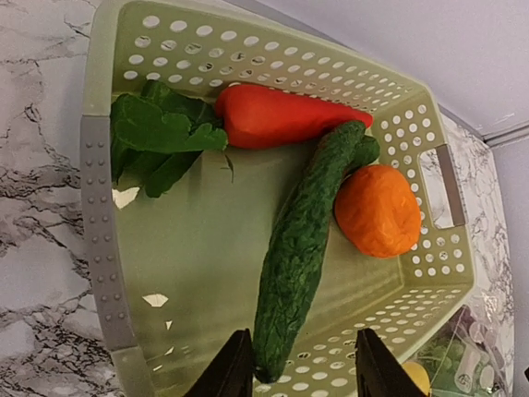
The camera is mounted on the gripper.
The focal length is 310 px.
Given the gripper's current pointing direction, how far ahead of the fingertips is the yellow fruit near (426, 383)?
That'd be 7.3cm.

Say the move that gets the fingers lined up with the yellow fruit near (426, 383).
Translate 11.5cm to the right and 17.9cm down.

